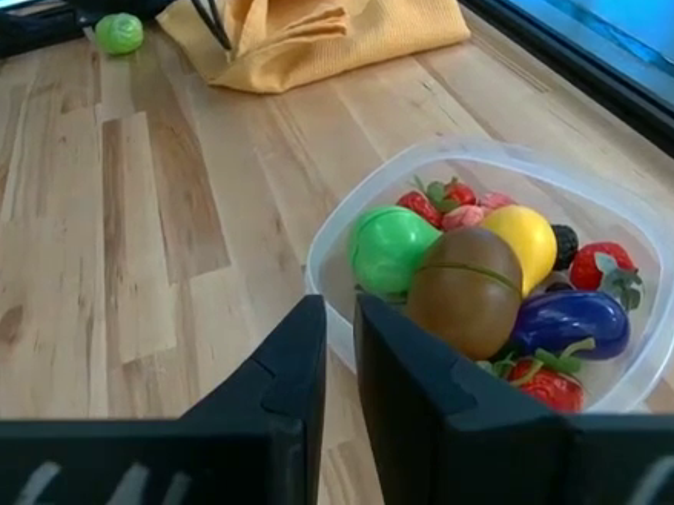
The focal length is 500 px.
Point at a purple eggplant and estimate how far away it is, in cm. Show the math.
Position in the image: (573, 326)
Opposite edges: (567, 351), (570, 288)
Span in the image = √((570 − 567)² + (351 − 288)²) = 63 px
Real span ≈ 3.2 cm
Distance from the camera = focal length × real span ÷ span in the image = 500 × 3.2 ÷ 63 = 25.4 cm
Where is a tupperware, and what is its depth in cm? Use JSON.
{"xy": [657, 335], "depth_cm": 24.9}
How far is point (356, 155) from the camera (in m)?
0.404
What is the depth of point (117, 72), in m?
0.563
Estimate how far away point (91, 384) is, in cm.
29.7
